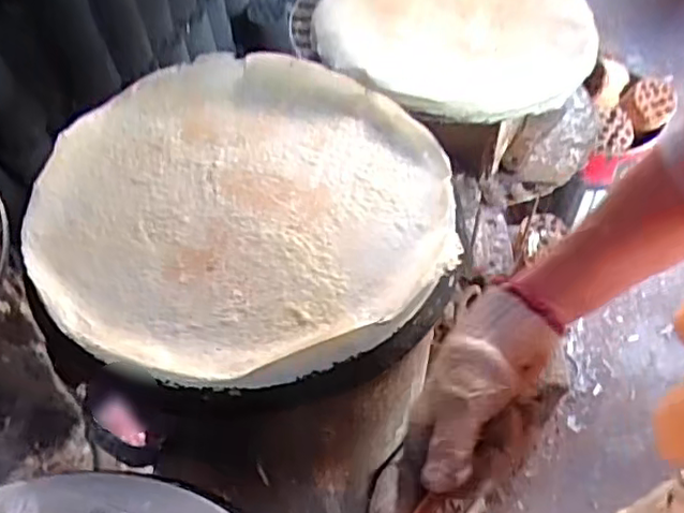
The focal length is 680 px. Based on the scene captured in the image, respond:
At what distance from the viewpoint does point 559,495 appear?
1248mm

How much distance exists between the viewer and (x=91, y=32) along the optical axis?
1403mm

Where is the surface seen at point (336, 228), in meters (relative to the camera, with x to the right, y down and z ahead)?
(-0.005, -0.025, 0.598)

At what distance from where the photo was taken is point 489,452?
1.386 feet

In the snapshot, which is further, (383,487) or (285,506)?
(383,487)

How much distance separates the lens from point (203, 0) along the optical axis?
5.505 feet

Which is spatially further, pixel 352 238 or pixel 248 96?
pixel 248 96

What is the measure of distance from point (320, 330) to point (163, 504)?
0.167m

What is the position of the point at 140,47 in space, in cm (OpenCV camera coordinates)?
(-41.7, -43.4, 144.8)

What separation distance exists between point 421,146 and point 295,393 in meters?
0.265

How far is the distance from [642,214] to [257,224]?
0.316 metres

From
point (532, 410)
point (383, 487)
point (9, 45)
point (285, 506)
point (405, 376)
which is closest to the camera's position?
point (532, 410)

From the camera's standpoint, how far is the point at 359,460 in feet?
2.438

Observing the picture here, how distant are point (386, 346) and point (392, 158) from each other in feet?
0.652

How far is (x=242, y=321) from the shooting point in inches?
21.42

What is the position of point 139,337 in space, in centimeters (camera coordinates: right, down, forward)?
(-15.5, 6.2, 53.2)

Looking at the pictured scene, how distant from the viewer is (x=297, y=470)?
2.275ft

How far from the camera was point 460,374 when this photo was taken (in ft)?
1.359

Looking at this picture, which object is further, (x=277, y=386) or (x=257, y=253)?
(x=257, y=253)

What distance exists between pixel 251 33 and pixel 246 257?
1.353 m

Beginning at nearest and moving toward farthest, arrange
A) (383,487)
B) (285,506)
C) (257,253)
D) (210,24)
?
(257,253)
(285,506)
(383,487)
(210,24)

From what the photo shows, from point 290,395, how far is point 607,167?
1.056m

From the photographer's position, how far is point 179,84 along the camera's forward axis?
2.374 ft
